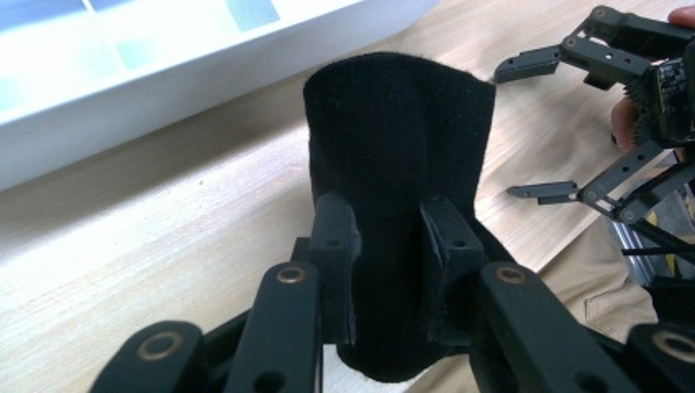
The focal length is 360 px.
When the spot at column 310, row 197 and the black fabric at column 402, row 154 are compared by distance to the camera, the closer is the black fabric at column 402, row 154.
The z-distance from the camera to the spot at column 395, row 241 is 3.8 in.
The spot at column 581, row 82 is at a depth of 11.4 in.
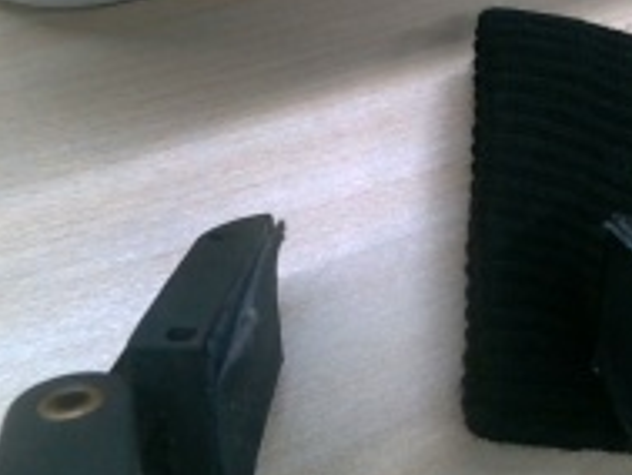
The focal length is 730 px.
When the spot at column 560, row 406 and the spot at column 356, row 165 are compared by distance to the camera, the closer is the spot at column 560, row 406.
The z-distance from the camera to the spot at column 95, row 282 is 4.7 in.
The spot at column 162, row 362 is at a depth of 2.7 in.
